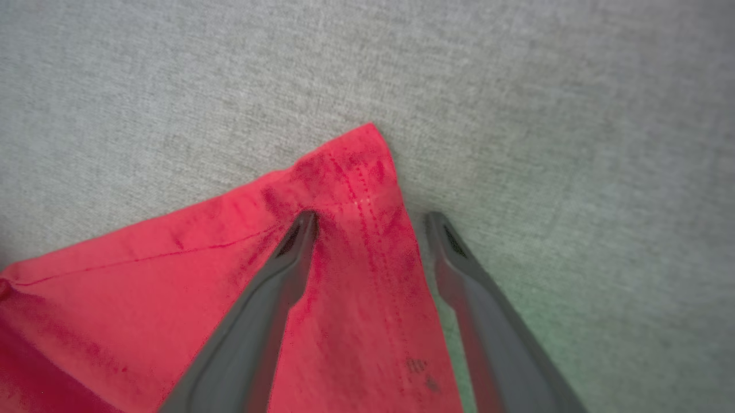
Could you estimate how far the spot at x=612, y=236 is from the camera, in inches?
approximately 3.3 in

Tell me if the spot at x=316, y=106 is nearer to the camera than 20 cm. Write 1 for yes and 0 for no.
1

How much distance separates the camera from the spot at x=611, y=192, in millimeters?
approximately 82 mm

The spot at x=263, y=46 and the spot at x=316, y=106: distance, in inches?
approximately 1.1 in

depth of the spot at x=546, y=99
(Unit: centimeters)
approximately 8.2 cm

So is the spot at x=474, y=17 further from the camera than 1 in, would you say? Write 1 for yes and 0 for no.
1

